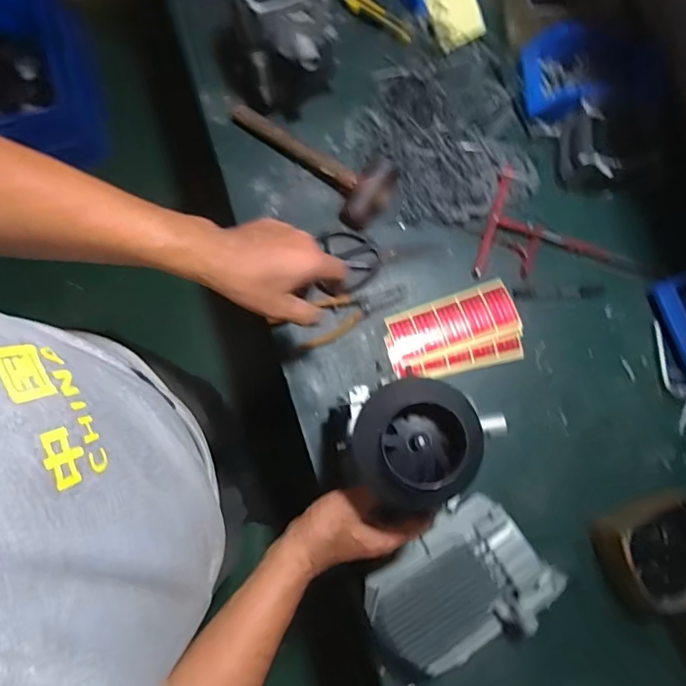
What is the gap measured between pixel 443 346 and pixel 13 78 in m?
1.630

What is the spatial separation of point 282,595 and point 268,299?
0.259 metres

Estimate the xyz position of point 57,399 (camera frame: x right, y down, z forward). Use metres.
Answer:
(-0.136, 0.027, 0.236)

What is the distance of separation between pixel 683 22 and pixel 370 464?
79.1cm

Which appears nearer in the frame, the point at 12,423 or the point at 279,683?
the point at 12,423

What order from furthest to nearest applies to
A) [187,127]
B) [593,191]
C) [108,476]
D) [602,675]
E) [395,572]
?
1. [187,127]
2. [593,191]
3. [602,675]
4. [395,572]
5. [108,476]

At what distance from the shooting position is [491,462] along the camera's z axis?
0.745m

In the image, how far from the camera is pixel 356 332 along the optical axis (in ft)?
2.423

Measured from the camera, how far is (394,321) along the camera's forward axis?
2.424ft

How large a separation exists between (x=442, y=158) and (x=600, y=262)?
289mm

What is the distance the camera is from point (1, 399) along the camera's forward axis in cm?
20.8

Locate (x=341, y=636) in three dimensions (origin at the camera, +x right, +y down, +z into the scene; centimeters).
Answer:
(-0.5, 82.1, 138.3)

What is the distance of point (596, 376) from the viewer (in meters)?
0.738

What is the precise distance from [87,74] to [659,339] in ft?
4.612

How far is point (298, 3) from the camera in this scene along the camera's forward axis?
23.60 inches

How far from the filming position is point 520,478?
2.417 ft

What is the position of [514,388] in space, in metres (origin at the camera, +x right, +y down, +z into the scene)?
(0.259, 0.068, 0.746)

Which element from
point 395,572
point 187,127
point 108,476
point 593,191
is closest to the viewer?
point 108,476

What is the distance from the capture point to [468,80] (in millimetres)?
724

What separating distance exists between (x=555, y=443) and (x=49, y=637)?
0.693 meters

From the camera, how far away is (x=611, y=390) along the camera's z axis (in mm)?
736

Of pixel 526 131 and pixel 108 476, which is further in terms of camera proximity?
pixel 526 131

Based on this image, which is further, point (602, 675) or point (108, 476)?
point (602, 675)
